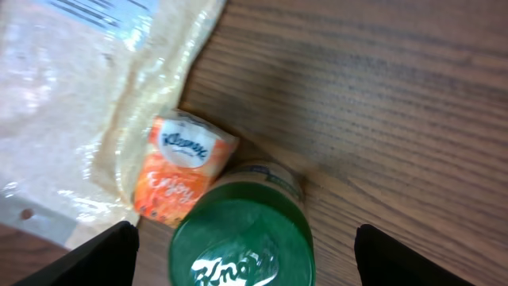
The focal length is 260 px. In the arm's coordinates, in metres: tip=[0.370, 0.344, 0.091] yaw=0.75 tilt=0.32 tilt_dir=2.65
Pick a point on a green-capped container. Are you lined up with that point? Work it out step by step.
Green-capped container: pixel (242, 241)
Spot straight below the gripper: (254, 222)
Error right in the picture ≈ -0.005 m
Error up in the picture ≈ -0.008 m
Picture right, in the arm's axes = (cos(yaw), sin(yaw)) = (cos(0.75), sin(0.75)) = (0.732, 0.682)
Picture up, in the arm's axes = (-sin(yaw), cos(yaw)) = (-0.682, 0.732)
Move = error right · picture right + error up · picture up = -0.005 · (0.732, 0.682) + (-0.008) · (-0.682, 0.732) = (0.002, -0.009) m
New position = tip + move = (0.370, 0.344) + (0.002, -0.009) = (0.372, 0.335) m
Distance to move = √(0.002² + (-0.009)²) = 0.009 m
Lined up (within 0.02 m)? 0.009 < 0.02, so yes
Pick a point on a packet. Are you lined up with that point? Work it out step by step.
Packet: pixel (191, 147)
Spot straight below the gripper: (254, 222)
Error right in the picture ≈ -0.045 m
Error up in the picture ≈ 0.023 m
Picture right, in the arm's axes = (cos(yaw), sin(yaw)) = (cos(0.75), sin(0.75)) = (0.732, 0.682)
Picture up, in the arm's axes = (-sin(yaw), cos(yaw)) = (-0.682, 0.732)
Move = error right · picture right + error up · picture up = -0.045 · (0.732, 0.682) + 0.023 · (-0.682, 0.732) = (-0.049, -0.014) m
New position = tip + move = (0.370, 0.344) + (-0.049, -0.014) = (0.321, 0.330) m
Distance to move = √((-0.049)² + (-0.014)²) = 0.051 m
Lined up (within 0.02 m)? 0.051 ≥ 0.02, so no
